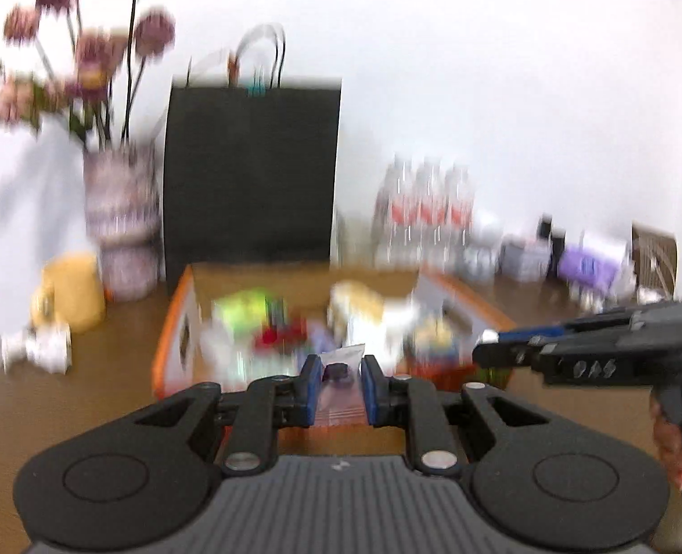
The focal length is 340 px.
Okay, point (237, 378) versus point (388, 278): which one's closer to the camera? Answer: point (237, 378)
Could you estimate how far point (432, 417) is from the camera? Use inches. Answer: approx. 3.0 inches
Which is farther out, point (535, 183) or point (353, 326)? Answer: point (535, 183)
